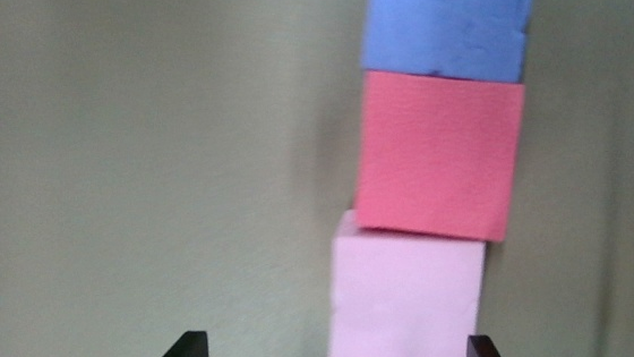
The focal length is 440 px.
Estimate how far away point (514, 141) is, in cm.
16.9
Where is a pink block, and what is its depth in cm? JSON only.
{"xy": [438, 136], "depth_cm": 17.0}
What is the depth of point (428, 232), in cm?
17.8
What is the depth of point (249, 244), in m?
0.24
